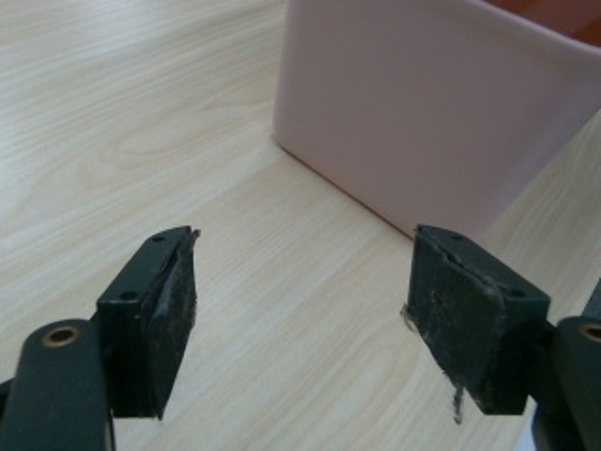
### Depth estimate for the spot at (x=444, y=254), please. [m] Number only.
0.091

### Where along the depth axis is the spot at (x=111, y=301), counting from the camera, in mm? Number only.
68

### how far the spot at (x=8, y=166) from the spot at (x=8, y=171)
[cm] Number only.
0.5

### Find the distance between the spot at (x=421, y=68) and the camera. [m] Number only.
0.181

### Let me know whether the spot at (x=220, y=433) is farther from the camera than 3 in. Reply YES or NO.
YES.

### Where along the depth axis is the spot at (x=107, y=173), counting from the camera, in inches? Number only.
9.3

